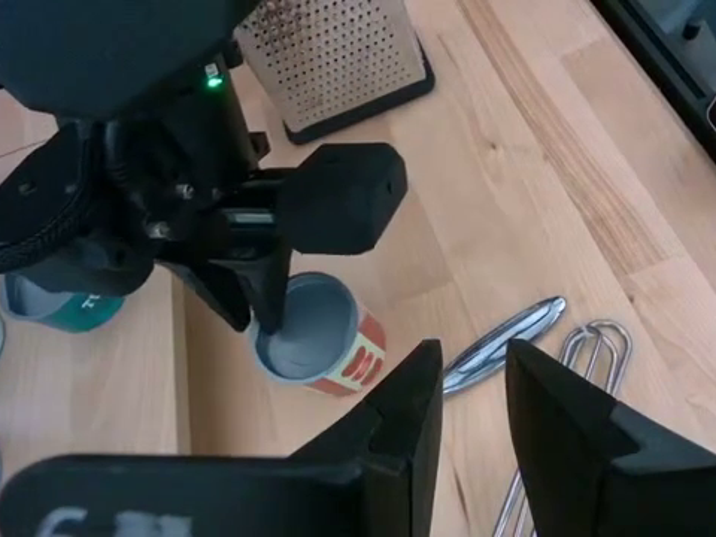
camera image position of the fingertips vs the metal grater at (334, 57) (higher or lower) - Lower
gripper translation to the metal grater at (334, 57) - Left 3.0 in, up 3.3 in and forward 10.7 in
